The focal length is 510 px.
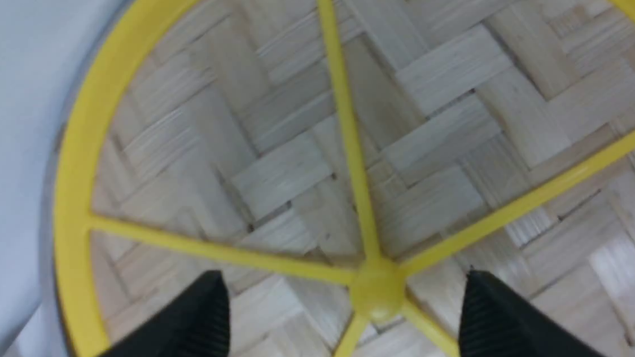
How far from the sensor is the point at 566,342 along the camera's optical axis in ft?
0.27

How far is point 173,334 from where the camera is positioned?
88 millimetres

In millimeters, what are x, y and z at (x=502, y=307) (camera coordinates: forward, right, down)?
(95, 35, 24)

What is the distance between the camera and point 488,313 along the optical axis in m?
0.10

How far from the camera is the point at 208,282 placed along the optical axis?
0.356 ft

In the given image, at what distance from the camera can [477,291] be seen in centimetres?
10.4

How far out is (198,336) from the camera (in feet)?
0.32

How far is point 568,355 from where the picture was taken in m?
0.08

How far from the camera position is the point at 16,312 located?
212mm

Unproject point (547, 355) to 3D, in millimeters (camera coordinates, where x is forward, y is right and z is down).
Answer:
(79, 36, 28)

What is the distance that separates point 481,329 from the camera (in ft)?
0.34
